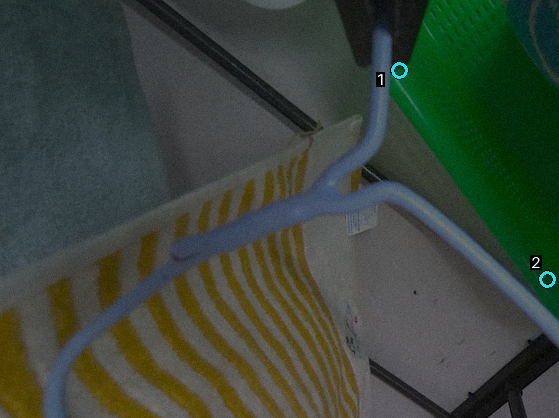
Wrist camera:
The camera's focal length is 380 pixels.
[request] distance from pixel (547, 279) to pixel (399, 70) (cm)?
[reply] 18.8
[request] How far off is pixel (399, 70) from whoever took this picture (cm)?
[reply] 25.2
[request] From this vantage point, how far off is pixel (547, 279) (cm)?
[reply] 25.3
